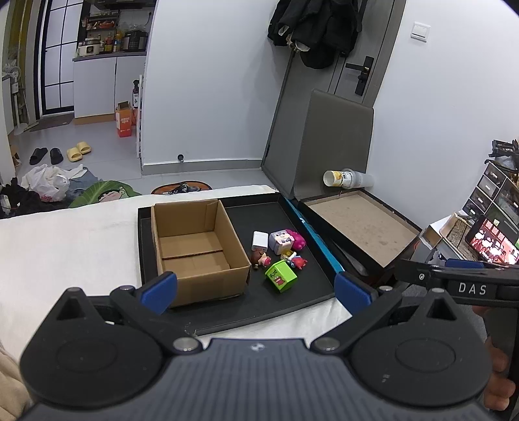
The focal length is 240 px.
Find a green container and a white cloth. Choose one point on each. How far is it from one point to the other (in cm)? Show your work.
Green container: at (280, 272), depth ≈ 49.0 cm
White cloth: at (85, 247), depth ≈ 46.9 cm
Difference across the image ≈ 45.7 cm
Depth difference = 49.0 − 46.9 = 2.1 cm
Total distance = √(difference across the image² + depth difference²) = √(45.7² + 2.1²) = 45.7 cm
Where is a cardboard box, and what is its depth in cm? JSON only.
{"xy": [197, 243], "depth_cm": 55.7}
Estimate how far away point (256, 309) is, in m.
0.46
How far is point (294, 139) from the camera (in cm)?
153.3
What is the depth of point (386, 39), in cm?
76.8
